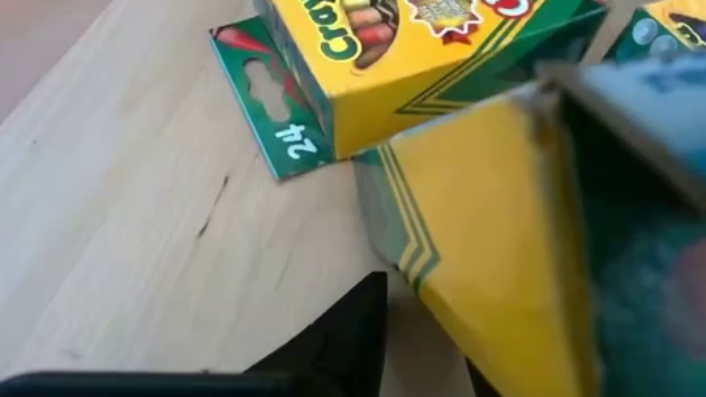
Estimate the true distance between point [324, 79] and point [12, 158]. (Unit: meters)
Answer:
0.098 meters
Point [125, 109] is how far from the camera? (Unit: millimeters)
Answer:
142 millimeters
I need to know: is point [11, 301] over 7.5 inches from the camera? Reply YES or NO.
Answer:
NO
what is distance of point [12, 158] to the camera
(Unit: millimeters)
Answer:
133 millimeters
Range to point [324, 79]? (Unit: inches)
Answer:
4.4 inches
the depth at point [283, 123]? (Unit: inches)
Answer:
5.4 inches
